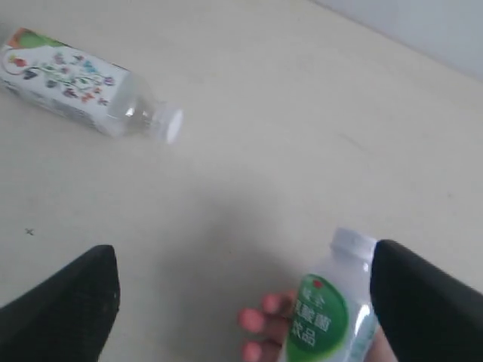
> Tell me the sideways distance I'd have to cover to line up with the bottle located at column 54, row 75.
Left 0.168m.
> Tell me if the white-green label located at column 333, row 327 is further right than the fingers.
Yes.
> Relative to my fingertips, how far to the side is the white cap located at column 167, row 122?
Left 0.068m.
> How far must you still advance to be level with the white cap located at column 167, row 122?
~0.246m.
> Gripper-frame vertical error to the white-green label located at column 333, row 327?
Down 0.079m.
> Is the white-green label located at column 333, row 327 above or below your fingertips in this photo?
Below.
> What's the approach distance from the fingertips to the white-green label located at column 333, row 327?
~0.057m.
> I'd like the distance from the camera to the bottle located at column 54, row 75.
~0.342m.
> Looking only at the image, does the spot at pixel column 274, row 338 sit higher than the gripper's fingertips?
No.
